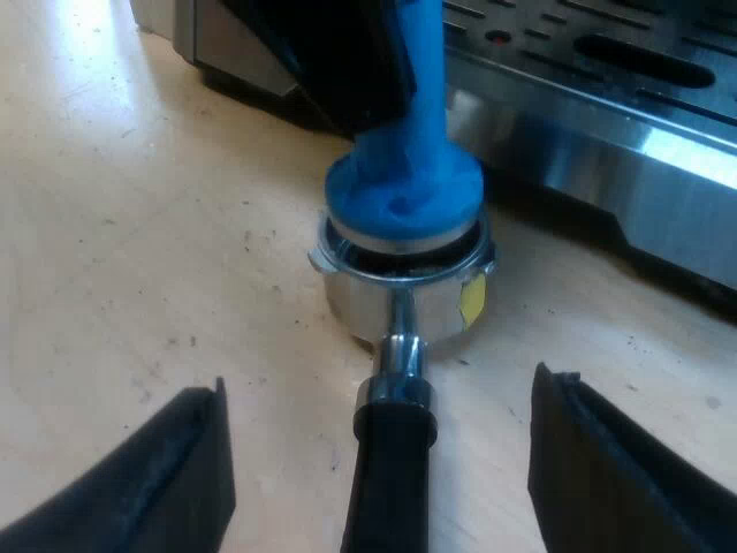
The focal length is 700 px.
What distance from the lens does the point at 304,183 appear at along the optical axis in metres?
0.31

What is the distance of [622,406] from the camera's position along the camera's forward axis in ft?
0.77

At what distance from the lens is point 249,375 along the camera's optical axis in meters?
0.24

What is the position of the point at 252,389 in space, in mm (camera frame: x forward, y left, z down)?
(240, 43, 34)

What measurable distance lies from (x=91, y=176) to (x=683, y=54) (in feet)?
0.83

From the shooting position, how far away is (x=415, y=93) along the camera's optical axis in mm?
191

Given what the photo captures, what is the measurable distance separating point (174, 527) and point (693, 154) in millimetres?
213

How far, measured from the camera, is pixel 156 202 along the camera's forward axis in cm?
30.5

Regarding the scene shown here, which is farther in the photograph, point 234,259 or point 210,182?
point 210,182

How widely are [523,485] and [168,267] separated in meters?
0.16

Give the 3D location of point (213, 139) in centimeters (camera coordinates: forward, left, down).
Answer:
(33.5, 7.8, -7.1)

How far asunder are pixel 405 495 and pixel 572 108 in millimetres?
154

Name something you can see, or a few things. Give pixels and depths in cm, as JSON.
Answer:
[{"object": "yellow sticker", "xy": [473, 300], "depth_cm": 23.4}, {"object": "holder", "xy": [399, 294], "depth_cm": 21.9}, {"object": "handle", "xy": [392, 485], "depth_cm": 18.8}, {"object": "tamper", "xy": [402, 190], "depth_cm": 20.8}, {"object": "machine", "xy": [599, 105], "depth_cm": 25.6}]

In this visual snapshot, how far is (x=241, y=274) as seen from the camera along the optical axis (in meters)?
0.28

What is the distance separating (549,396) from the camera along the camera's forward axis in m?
0.11

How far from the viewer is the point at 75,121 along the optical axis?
1.131ft

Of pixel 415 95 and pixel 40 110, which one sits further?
pixel 40 110
